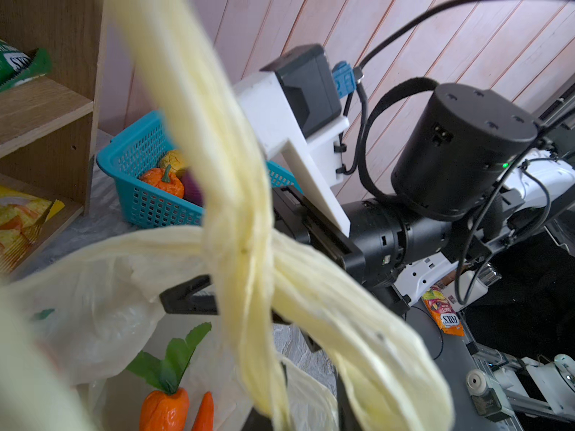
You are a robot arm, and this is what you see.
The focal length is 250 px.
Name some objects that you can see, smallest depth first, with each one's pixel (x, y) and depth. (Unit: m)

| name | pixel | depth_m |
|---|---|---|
| blue plastic basket | [139, 148] | 0.408 |
| orange pumpkin | [166, 180] | 0.430 |
| white tape roll | [476, 380] | 0.592 |
| orange snack bag | [440, 310] | 0.744 |

